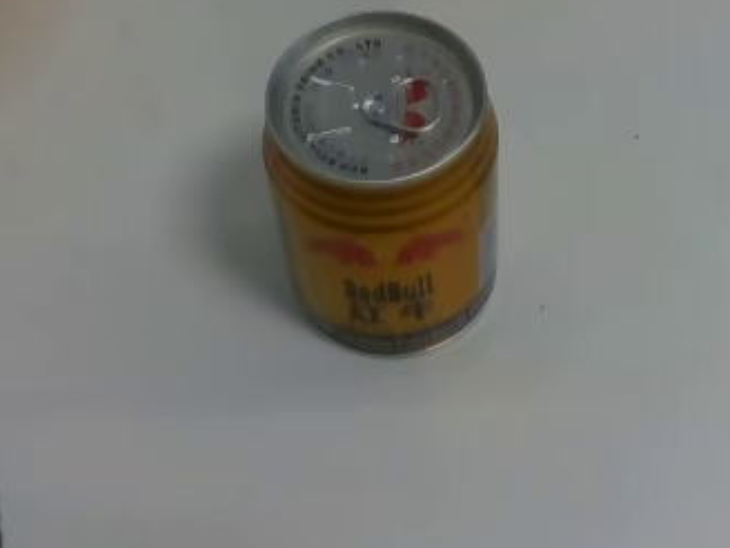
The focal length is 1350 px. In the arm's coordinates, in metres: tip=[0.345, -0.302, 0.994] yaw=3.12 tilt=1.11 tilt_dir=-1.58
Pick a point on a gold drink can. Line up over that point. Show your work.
Gold drink can: at (383, 181)
Where the gripper would land: below the image
Offset right in the image ~ -0.028 m
Offset up in the image ~ 0.160 m
Image right, in the arm's axes = (cos(yaw), sin(yaw)) = (cos(3.12), sin(3.12)) = (-1.000, 0.022)
Image up, in the arm's axes = (-sin(yaw), cos(yaw)) = (-0.022, -1.000)
Move = offset right * image right + offset up * image up = -0.028 * (-1.000, 0.022) + 0.160 * (-0.022, -1.000) = (0.024, -0.161) m
New position = tip + move = (0.345, -0.302) + (0.024, -0.161) = (0.369, -0.463) m
Length of the move = sqrt(0.024**2 + (-0.161)**2) = 0.163 m
Already lined up (within 0.02 m)? 0.163 >= 0.02, so no
